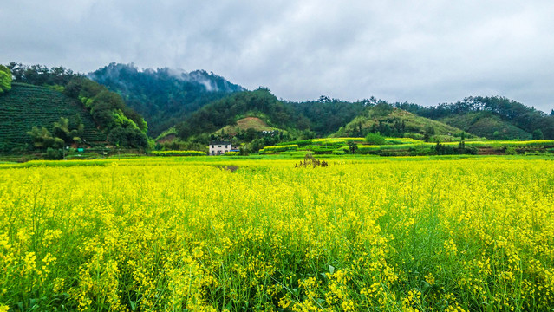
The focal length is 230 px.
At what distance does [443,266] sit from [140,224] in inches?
166

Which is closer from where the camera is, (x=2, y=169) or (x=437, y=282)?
(x=437, y=282)

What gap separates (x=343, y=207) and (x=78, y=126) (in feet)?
292

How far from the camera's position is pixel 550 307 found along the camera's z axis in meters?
2.40

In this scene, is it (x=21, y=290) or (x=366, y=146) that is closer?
(x=21, y=290)

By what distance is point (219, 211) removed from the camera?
4.33m

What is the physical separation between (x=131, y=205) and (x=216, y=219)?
237 centimetres

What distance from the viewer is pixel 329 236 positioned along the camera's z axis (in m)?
3.14

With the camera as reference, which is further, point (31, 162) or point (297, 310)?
point (31, 162)

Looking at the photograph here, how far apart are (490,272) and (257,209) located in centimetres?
328

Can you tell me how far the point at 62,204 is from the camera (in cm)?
493

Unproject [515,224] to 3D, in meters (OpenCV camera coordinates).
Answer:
(4.06, 1.16, 3.92)

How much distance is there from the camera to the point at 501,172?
13.4 m

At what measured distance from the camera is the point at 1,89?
7669cm

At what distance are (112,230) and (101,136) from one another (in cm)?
8807

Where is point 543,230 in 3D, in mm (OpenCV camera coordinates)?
(3999, 1127, 3465)

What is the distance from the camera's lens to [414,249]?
10.3ft

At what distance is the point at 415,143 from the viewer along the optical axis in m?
60.6

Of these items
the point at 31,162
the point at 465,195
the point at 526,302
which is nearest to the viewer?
the point at 526,302

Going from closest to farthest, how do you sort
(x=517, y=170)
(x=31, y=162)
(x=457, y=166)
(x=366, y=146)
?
(x=517, y=170) → (x=457, y=166) → (x=31, y=162) → (x=366, y=146)

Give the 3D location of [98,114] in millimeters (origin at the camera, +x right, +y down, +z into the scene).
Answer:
(-61281, -14130, 79125)

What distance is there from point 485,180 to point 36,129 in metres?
88.0

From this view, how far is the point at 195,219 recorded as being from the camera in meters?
3.75
